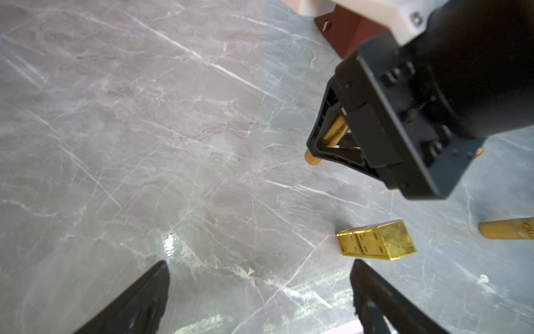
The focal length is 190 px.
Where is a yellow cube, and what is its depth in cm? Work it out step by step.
Pixel: (382, 241)
Edges: (373, 225), (379, 258)
Size in pixels = sqrt((379 - 373)^2 + (258 - 225)^2) = 34 px
Actual size ≈ 2.6 cm
Depth = focal length * actual size / size in pixels = 190 * 2.6 / 34 = 14.5 cm
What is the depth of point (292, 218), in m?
0.21
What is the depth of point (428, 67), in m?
0.07
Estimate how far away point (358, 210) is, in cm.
21.9
